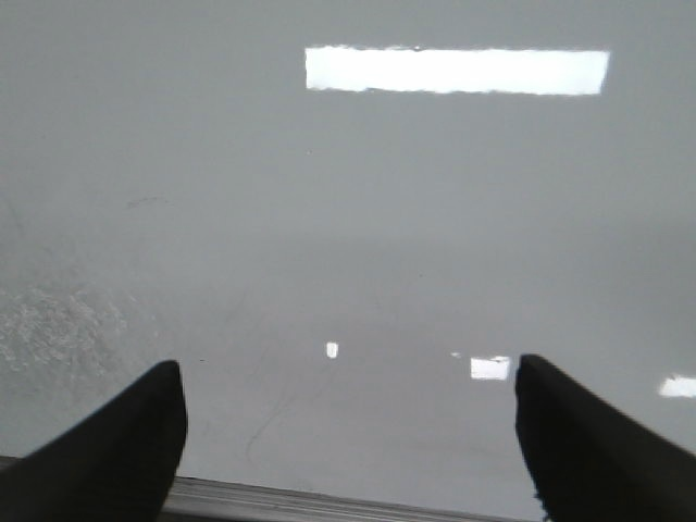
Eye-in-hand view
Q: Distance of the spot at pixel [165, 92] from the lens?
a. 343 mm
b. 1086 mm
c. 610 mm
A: a. 343 mm
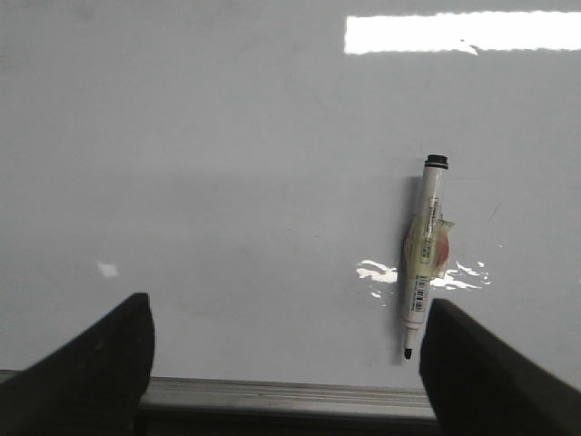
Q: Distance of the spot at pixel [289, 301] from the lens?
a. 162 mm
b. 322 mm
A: b. 322 mm
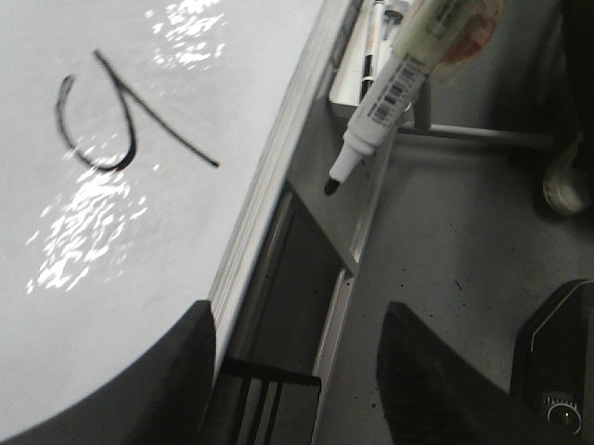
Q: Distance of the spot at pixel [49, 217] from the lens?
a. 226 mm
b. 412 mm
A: a. 226 mm
